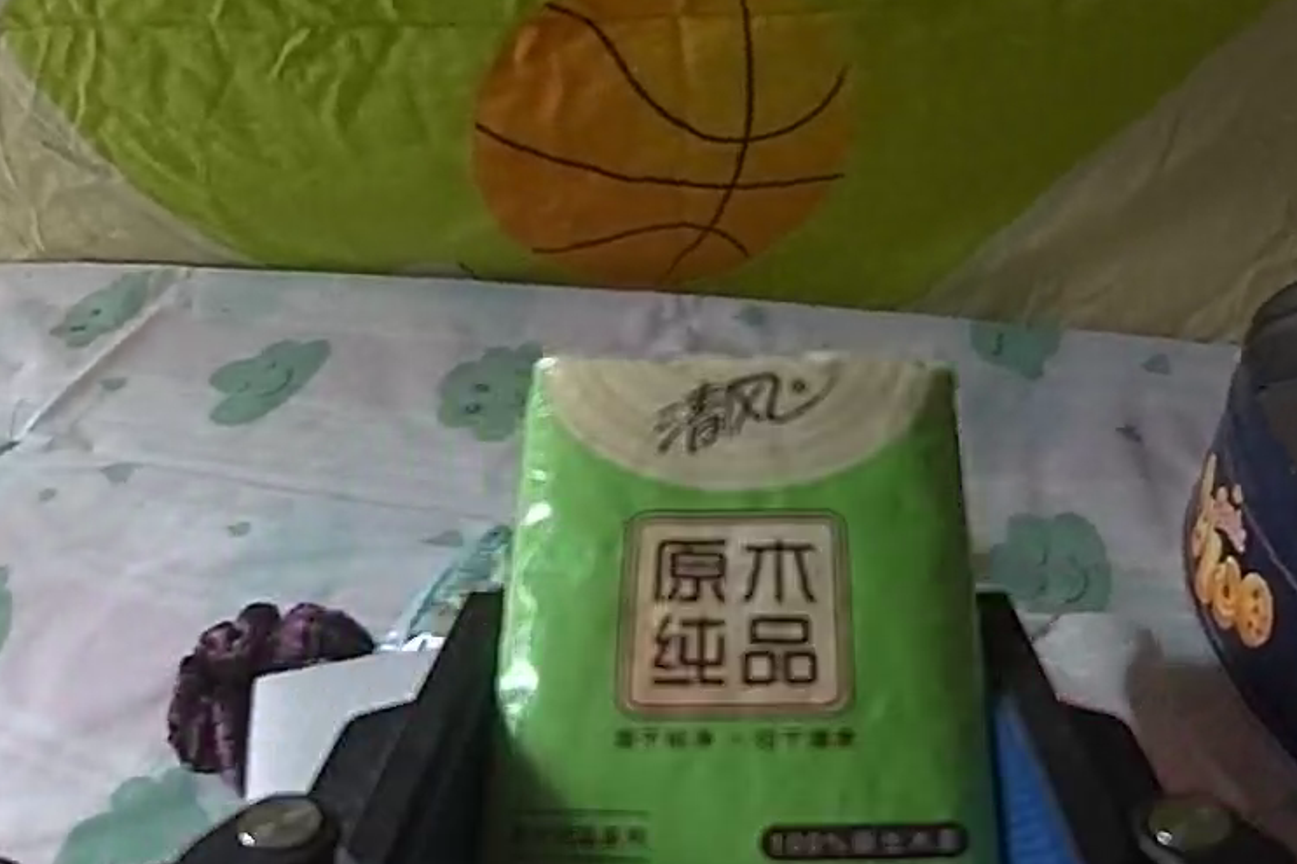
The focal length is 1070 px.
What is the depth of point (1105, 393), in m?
0.415
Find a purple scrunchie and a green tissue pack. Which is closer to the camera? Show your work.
Purple scrunchie: pixel (208, 721), depth ≈ 22.6 cm
Green tissue pack: pixel (742, 713), depth ≈ 9.5 cm
Compare the depths: 9.5 < 22.6
Answer: green tissue pack
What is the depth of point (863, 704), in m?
0.096
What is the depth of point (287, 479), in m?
0.348
